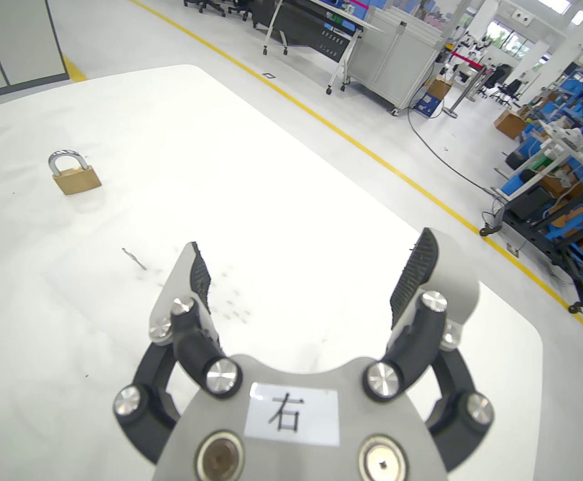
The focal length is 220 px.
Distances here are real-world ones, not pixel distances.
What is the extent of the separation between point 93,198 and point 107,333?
0.603ft

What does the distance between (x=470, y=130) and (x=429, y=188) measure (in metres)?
2.429

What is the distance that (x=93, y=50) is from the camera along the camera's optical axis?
1.779m

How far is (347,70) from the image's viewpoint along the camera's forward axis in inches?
109.00

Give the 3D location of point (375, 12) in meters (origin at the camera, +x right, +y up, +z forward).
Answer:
(0.906, 2.430, 2.288)

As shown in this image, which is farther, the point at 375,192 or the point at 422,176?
the point at 422,176

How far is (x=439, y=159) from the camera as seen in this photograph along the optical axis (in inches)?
90.99

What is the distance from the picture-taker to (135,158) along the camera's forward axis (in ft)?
1.081

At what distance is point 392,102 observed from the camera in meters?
2.689

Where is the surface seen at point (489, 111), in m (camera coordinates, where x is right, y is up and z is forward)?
(4.206, 2.529, 4.444)

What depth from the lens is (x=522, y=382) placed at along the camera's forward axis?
28.8 centimetres

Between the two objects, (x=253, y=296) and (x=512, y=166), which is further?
(x=512, y=166)

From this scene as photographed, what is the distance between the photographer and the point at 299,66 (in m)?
2.737

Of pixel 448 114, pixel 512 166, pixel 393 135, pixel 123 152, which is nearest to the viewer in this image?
pixel 123 152

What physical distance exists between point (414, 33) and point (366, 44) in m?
0.531

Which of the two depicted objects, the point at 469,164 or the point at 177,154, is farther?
the point at 469,164

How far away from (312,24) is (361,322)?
3226 millimetres

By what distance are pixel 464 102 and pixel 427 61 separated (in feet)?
9.242

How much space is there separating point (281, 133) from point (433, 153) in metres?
2.515

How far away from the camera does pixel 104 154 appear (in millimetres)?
319

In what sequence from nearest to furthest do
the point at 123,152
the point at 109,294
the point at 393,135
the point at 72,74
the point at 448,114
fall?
the point at 109,294 → the point at 123,152 → the point at 72,74 → the point at 393,135 → the point at 448,114

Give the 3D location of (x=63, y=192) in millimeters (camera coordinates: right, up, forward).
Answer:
(-312, 48, 266)

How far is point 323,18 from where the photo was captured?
2.279 meters
